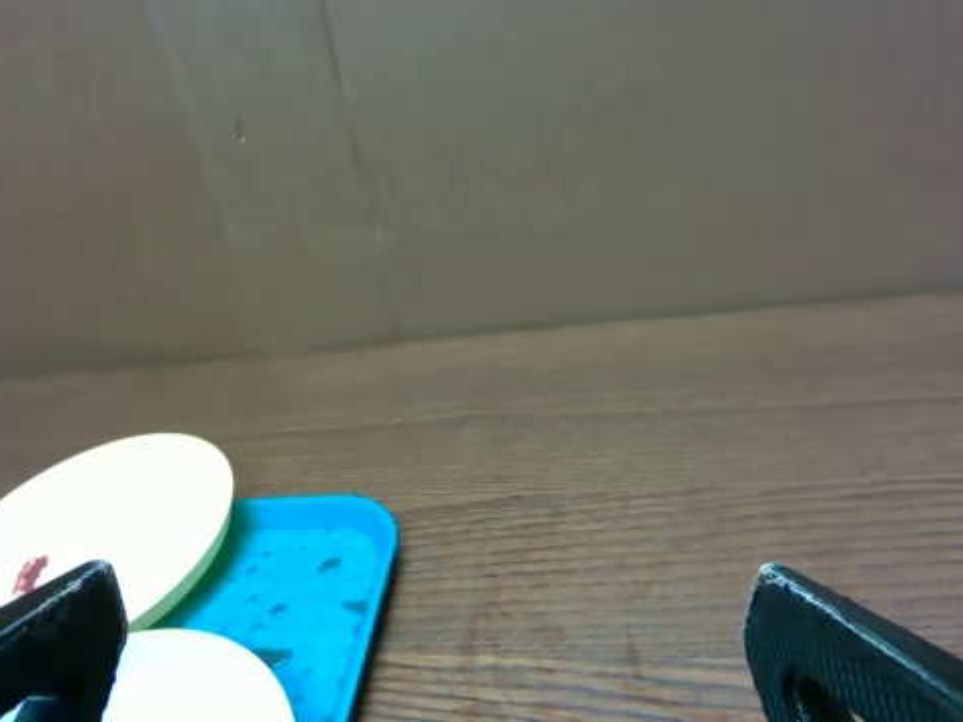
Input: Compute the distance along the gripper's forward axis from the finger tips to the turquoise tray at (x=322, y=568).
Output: Estimated 0.217 m.
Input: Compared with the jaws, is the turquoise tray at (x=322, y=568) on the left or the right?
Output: Left, as far as I can tell.
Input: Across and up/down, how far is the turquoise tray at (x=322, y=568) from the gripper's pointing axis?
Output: You'd move 0.064 m left and 0.193 m down.
